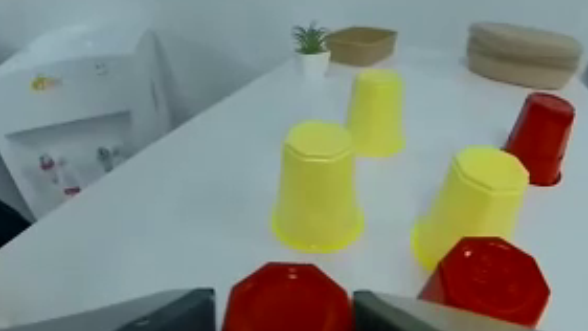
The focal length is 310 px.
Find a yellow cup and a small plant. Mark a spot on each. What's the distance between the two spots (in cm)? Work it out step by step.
Yellow cup: at (319, 216), depth ≈ 21.4 cm
Small plant: at (310, 38), depth ≈ 52.1 cm
Difference across the image ≈ 22.2 cm
Depth difference = 52.1 - 21.4 = 30.7 cm
Distance = sqrt(difference across the image^2 + depth difference^2) = sqrt(22.2^2 + 30.7^2) = 37.9 cm
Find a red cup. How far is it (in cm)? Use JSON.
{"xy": [543, 130], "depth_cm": 25.3}
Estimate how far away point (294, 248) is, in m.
0.232
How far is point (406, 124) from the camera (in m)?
0.391
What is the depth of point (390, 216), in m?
0.255
